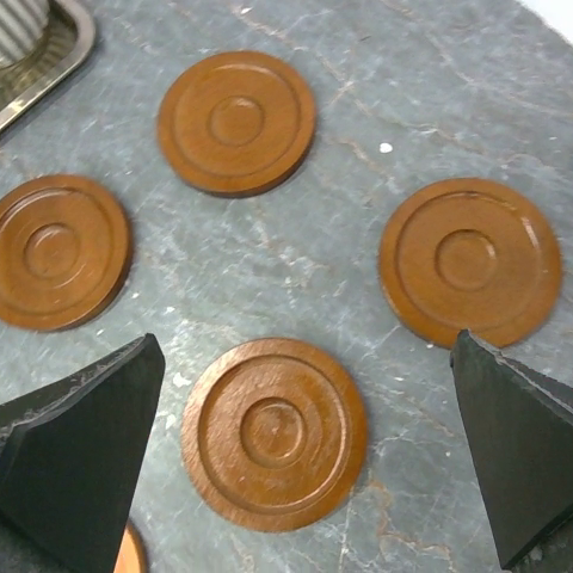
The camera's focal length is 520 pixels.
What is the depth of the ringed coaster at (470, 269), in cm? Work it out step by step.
Actual span ~ 10.9 cm
Edge pixels: (378, 266), (560, 258)
Span in the image = sqrt((560 - 378)**2 + (266 - 258)**2) = 182 px
Distance = focal length * actual span / span in the image = 520 * 10.9 / 182 = 31.1 cm
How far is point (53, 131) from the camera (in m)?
0.378
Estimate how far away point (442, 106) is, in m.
0.354
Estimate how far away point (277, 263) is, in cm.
33.6
